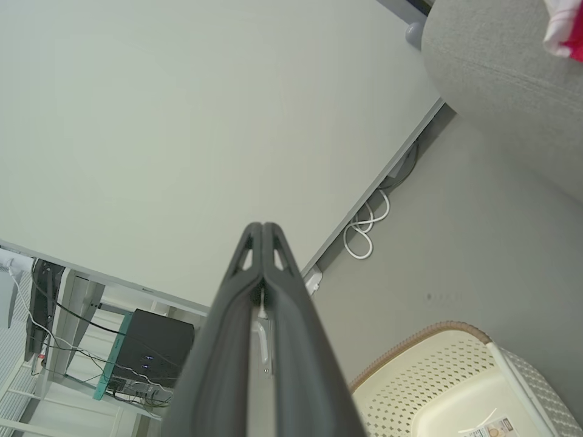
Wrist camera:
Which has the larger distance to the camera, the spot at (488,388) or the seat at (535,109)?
the spot at (488,388)

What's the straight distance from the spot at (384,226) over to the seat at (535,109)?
roughly 23.9 inches

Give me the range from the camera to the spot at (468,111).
roughly 13.5 inches

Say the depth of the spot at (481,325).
roughly 20.2 inches

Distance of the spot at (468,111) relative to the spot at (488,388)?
roughly 15.9 inches

